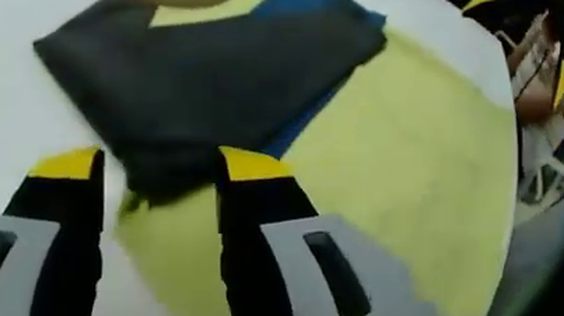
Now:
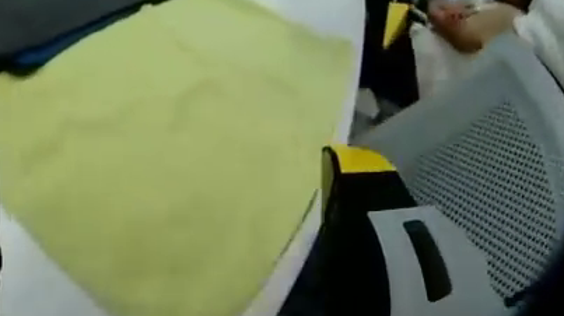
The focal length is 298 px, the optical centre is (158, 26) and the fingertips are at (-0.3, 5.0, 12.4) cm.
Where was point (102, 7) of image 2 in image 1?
[321, 72]
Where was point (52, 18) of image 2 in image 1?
[260, 81]
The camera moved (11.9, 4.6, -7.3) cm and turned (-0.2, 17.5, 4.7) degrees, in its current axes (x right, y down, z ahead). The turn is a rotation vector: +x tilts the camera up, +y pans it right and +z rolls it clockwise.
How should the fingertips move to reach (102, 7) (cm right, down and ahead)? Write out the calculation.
Same point in image 1: (321, 72)
Lens distortion: too large to triangulate
Estimated depth ≈ 30.5 cm
Right of the camera = (x - centre x) × depth / focal length = (102 - 158) × 30.5 / 298 = -5.7 cm
Down from the camera = (y - centre y) × depth / focal length = (7 - 26) × 30.5 / 298 = -1.9 cm
Offset = (right, down, depth) - fingertips = (-5.7, -1.9, 30.5) - (-0.3, 5.0, 12.4) = (-5.4, -6.9, 18.1) cm
Between the fingers? no
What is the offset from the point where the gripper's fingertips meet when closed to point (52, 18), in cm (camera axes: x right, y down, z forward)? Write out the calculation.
Same point in image 1: (260, 81)
Lens distortion: too large to triangulate
Estimated depth ≈ 27.2 cm
Right of the camera ≈ -10.1 cm
Down from the camera ≈ -0.7 cm
Offset = (right, down, depth) - fingertips = (-10.1, -0.7, 27.2) - (-0.3, 5.0, 12.4) = (-9.8, -5.7, 14.8) cm
Between the fingers? no
